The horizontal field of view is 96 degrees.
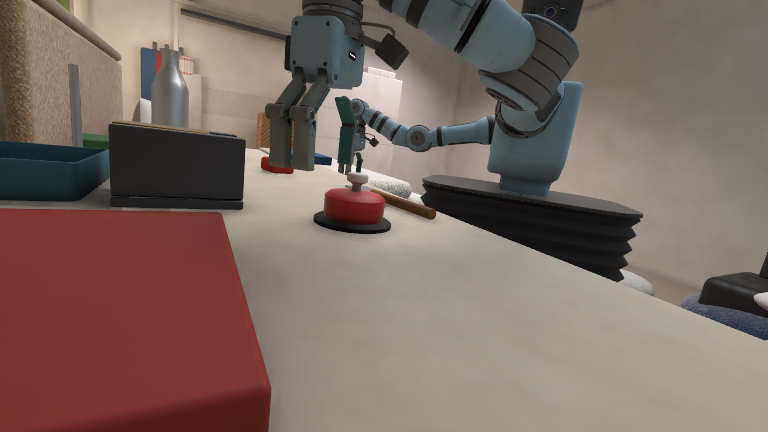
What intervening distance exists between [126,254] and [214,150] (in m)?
0.264

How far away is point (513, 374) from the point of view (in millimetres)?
188

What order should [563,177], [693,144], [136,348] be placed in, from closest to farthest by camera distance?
1. [136,348]
2. [693,144]
3. [563,177]

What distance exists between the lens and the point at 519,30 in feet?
1.142

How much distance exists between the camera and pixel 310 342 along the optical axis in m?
0.192

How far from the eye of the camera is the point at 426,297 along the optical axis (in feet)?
0.883

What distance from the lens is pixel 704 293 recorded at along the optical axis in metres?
1.841

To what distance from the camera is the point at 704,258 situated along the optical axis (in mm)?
3069

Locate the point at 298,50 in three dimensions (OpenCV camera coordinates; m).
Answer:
(-0.084, -0.163, 0.346)

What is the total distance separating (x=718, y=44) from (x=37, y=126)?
182.56 inches

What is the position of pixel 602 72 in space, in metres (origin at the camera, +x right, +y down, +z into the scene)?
(2.404, -1.579, 3.859)

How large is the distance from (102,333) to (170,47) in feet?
16.053

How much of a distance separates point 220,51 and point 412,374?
15.987 ft

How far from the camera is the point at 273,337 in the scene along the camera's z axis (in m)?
0.192

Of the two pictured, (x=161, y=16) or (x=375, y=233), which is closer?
(x=375, y=233)

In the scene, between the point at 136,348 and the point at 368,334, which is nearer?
the point at 136,348

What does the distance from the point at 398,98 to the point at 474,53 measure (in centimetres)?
446.9

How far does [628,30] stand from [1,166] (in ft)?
15.659

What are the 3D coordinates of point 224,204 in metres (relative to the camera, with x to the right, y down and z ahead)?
(-0.203, -0.015, 0.447)

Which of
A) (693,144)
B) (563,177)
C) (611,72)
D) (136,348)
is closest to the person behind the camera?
(136,348)

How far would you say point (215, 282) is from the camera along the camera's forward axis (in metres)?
0.177

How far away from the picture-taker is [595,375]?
0.197 metres

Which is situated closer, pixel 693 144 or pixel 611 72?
pixel 693 144
